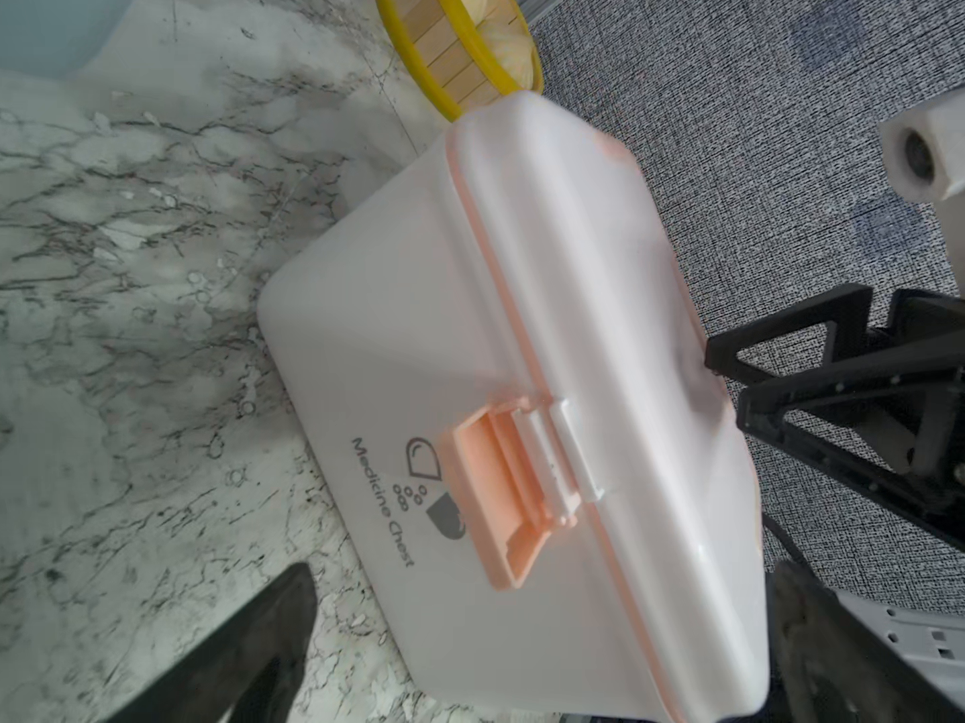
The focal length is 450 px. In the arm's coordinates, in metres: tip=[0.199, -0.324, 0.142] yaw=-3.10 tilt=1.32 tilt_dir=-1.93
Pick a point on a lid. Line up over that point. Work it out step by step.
Lid: pixel (622, 453)
Going straight down, the gripper lands at: (211, 623)
Offset right in the image ≈ 0.034 m
Offset up in the image ≈ 0.036 m
Image right, in the arm's axes = (cos(yaw), sin(yaw)) = (cos(-3.10), sin(-3.10)) = (-0.999, -0.042)
Image up, in the arm's axes = (-sin(yaw), cos(yaw)) = (0.042, -0.999)
Move = offset right × image right + offset up × image up = 0.034 × (-0.999, -0.042) + 0.036 × (0.042, -0.999) = (-0.032, -0.037) m
Target = tip + move = (0.199, -0.324) + (-0.032, -0.037) = (0.167, -0.361) m
Length of the move = √((-0.032)² + (-0.037)²) = 0.049 m
Already lined up (within 0.02 m)? 0.049 ≥ 0.02, so no
